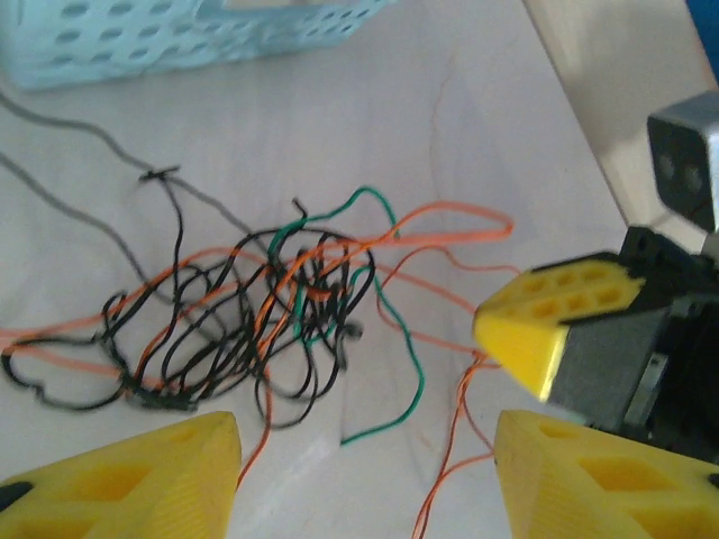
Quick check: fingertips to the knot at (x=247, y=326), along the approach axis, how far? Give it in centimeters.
10.5

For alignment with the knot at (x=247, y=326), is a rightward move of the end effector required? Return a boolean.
false

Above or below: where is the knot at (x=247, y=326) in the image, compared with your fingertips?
above

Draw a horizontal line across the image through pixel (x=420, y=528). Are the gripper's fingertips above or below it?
above

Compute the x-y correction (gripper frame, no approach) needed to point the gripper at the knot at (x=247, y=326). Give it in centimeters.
left 5.5 and down 4.1

